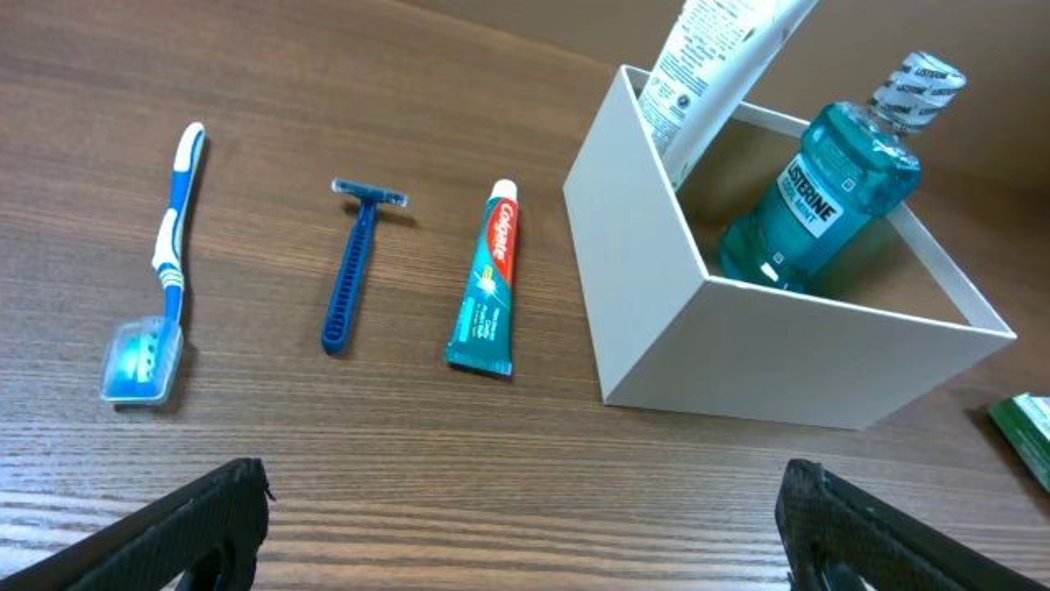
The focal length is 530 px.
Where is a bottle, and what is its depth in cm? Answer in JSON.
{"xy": [850, 174], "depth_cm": 30.7}
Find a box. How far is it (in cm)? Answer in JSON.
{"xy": [716, 345], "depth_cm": 24.8}
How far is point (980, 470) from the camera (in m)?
0.351
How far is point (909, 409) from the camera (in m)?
0.369
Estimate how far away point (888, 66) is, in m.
0.638
